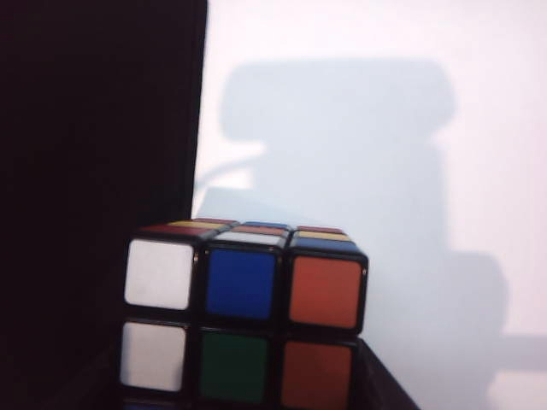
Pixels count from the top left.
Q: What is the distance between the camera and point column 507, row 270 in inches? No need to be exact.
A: 6 inches
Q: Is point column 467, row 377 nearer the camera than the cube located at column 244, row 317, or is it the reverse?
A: The cube located at column 244, row 317
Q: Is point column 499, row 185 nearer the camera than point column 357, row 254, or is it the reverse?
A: Point column 357, row 254
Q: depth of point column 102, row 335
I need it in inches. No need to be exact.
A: 6 inches
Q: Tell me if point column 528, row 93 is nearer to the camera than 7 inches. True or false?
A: True
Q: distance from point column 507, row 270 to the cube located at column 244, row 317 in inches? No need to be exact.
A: 4 inches
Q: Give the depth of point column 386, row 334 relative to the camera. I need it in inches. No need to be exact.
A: 6 inches
